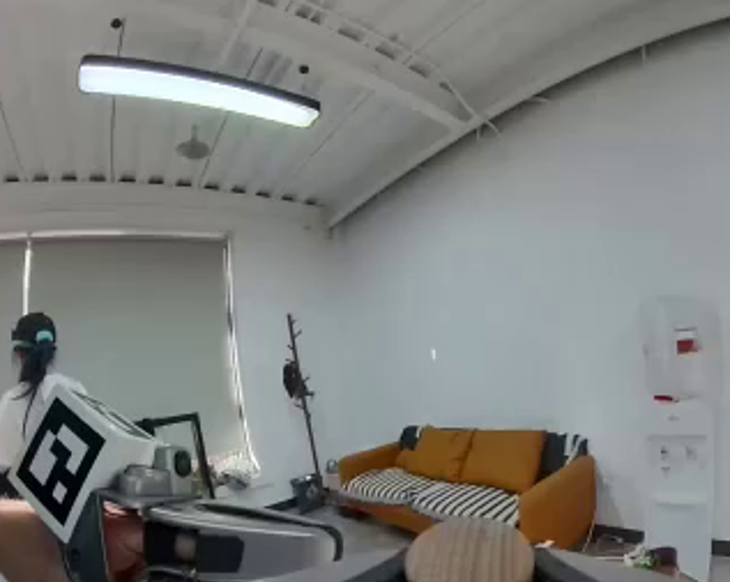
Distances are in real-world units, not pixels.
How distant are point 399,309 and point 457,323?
2.221 feet

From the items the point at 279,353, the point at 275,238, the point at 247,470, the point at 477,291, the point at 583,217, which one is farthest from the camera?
the point at 275,238

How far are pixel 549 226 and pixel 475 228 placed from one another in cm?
57.8

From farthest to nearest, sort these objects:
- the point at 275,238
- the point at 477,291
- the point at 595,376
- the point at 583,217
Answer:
the point at 275,238, the point at 477,291, the point at 583,217, the point at 595,376

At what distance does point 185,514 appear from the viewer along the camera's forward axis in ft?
0.546

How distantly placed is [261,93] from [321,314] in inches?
88.53

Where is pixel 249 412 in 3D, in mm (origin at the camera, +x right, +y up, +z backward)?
(-1090, -1050, -3140)

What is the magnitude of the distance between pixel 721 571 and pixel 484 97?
3.076 m

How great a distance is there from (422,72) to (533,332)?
1798 mm

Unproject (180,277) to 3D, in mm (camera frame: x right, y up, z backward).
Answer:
(-1688, 177, -3310)

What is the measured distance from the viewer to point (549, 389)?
1.756 m

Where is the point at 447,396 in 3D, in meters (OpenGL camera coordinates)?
(0.591, -0.775, -2.450)

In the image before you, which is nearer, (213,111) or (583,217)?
(583,217)

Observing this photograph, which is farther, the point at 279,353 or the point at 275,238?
the point at 275,238

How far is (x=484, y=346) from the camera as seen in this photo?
220.6 cm

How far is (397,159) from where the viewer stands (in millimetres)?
2995

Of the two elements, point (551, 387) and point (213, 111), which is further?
point (213, 111)

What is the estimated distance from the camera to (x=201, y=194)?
3343 mm

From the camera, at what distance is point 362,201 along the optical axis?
136.96 inches

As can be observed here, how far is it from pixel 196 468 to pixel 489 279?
7.522 ft

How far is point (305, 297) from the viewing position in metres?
3.672

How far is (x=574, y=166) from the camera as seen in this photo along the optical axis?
1.793m

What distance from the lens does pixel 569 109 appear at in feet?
6.075
